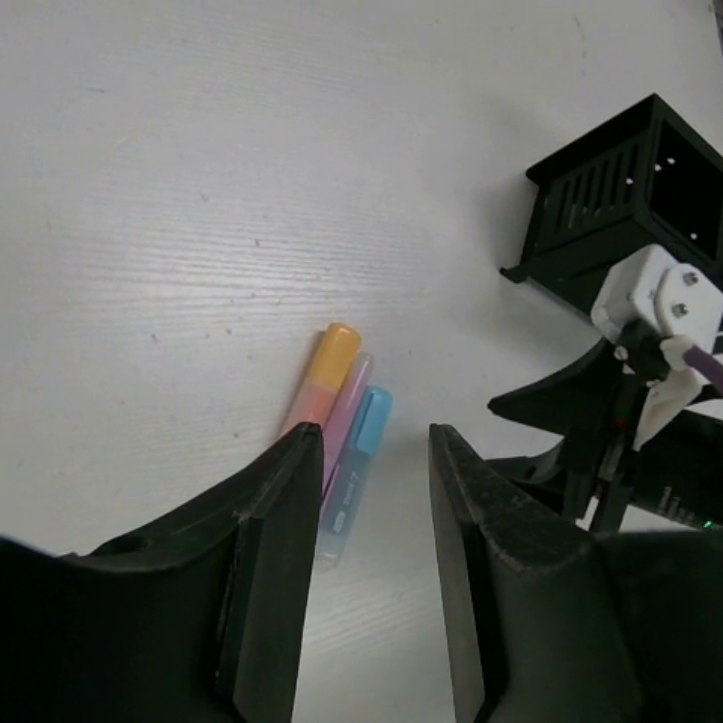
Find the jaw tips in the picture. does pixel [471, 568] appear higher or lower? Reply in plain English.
Pixel [471, 568] is lower in the picture.

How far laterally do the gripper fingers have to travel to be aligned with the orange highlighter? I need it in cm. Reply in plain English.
Around 3.1 centimetres left.

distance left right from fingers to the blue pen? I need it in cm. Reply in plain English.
It comes to 1.7 centimetres left.

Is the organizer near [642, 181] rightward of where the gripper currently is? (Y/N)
Y

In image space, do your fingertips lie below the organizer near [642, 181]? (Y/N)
Y.

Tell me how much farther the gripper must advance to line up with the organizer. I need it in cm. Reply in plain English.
I'd say 24.8 centimetres.

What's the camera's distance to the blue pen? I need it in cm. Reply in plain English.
The blue pen sits about 37.7 centimetres away.

